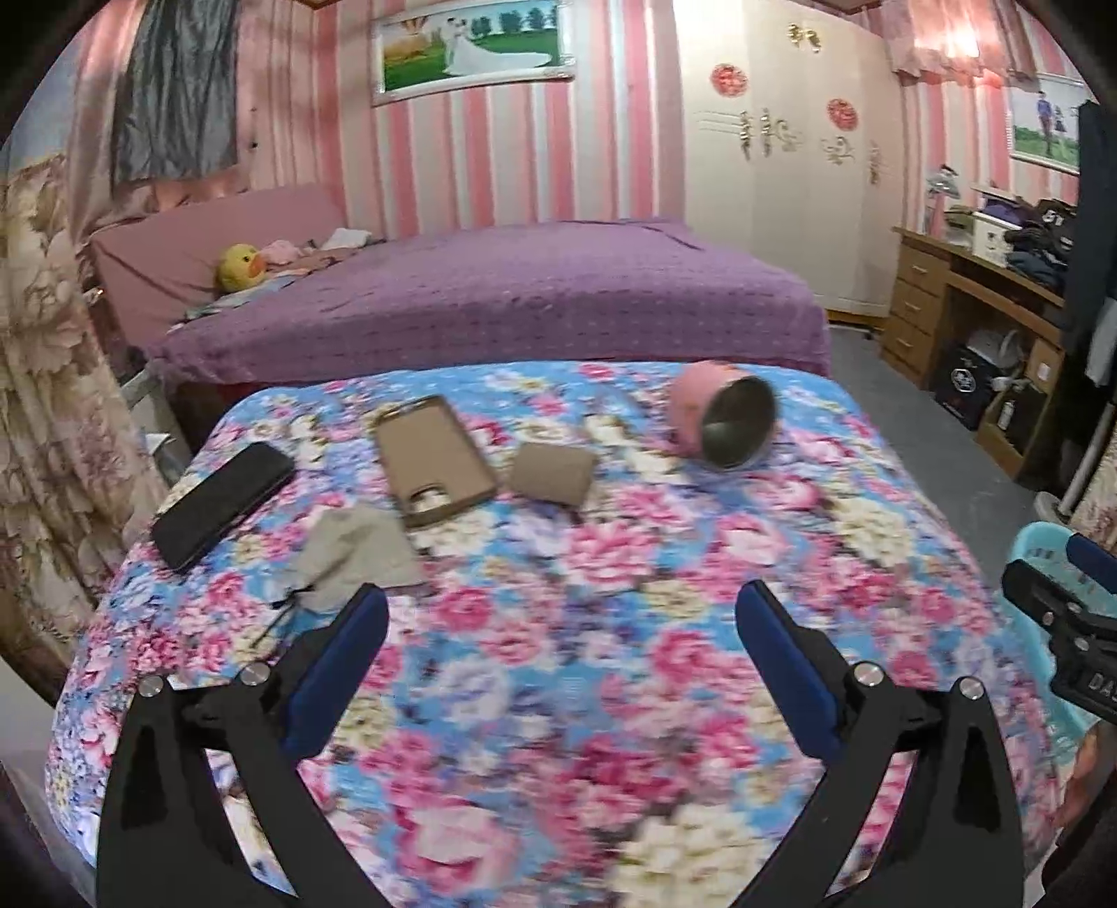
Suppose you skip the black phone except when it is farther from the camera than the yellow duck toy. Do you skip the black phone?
yes

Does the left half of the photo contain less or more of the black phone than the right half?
more

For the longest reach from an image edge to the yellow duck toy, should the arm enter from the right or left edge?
right

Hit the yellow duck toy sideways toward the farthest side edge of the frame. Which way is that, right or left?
right

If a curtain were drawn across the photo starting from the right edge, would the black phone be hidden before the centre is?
no

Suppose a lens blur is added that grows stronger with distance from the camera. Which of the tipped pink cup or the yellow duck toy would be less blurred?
the tipped pink cup

